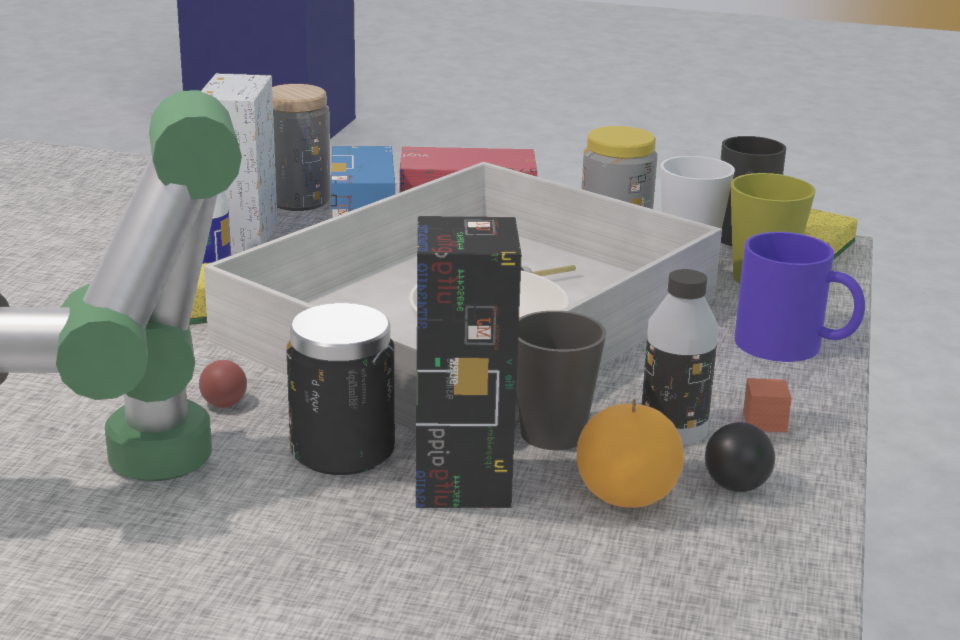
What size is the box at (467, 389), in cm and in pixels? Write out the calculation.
Real size ≈ 21.5 cm
Edges: (467, 507), (469, 217)
Size in the image = √((469 - 467)² + (507 - 217)²) = 290 px
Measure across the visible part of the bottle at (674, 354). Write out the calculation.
Real size ≈ 5.5 cm
Edges: (646, 352), (715, 359)
Size in the image = √((715 - 646)² + (359 - 352)²) = 69 px
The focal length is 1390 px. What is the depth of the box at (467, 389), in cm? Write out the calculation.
Depth = focal length · real size / size in the image = 1390 · 21.5 / 290 = 103.1 cm
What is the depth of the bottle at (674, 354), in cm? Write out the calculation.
Depth = focal length · real size / size in the image = 1390 · 5.5 / 69 = 110.8 cm
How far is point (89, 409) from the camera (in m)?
1.156
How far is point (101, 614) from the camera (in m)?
0.908
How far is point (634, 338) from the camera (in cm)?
128.5
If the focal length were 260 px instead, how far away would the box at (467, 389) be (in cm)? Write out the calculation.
Depth = focal length · real size / size in the image = 260 · 21.5 / 290 = 19.3 cm
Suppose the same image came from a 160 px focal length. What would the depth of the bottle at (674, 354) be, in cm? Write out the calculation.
Depth = focal length · real size / size in the image = 160 · 5.5 / 69 = 12.8 cm
